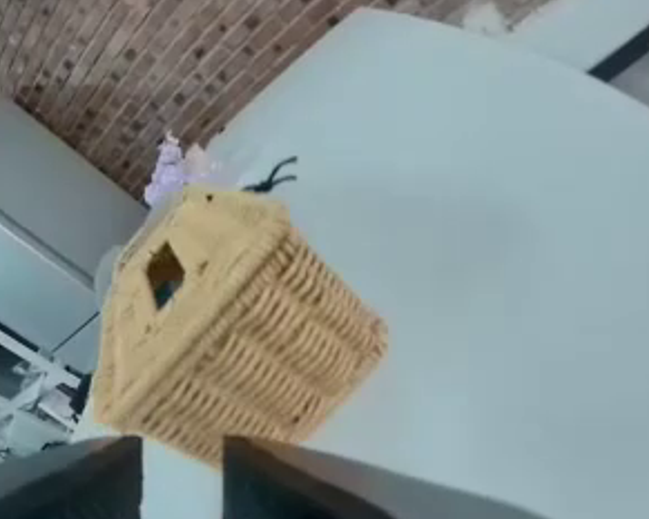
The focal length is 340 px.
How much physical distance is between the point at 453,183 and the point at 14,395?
2245 millimetres

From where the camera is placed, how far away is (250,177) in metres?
0.536

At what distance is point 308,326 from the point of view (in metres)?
0.152

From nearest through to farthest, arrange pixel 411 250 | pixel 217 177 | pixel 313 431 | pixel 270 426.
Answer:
pixel 270 426 → pixel 313 431 → pixel 411 250 → pixel 217 177

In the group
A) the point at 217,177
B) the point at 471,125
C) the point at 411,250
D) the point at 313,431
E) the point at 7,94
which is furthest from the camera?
the point at 7,94

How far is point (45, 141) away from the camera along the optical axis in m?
0.926

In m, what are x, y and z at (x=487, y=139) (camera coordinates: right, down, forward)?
(0.124, -0.086, 0.255)

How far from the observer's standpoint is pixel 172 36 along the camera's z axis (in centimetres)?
93.5

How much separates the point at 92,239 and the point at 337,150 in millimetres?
925

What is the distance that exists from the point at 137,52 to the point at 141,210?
24.54 inches

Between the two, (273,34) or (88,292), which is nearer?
(88,292)

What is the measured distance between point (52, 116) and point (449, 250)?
1.476m

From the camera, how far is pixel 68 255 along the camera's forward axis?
79.9 centimetres

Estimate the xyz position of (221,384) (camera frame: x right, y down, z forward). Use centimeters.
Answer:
(-4.2, 5.5, 13.8)

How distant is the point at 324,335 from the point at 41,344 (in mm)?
1369

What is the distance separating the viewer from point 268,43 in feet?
3.317

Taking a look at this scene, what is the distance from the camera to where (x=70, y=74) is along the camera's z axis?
0.914 meters

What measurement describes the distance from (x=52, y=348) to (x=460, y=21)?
1.882 metres

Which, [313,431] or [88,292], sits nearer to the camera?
[313,431]

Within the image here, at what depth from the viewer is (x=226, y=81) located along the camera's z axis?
3.490 ft

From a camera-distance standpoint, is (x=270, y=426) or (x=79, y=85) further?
(x=79, y=85)

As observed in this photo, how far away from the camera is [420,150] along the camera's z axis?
301 mm

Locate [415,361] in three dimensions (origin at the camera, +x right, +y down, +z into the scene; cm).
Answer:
(5.0, 5.3, 18.6)
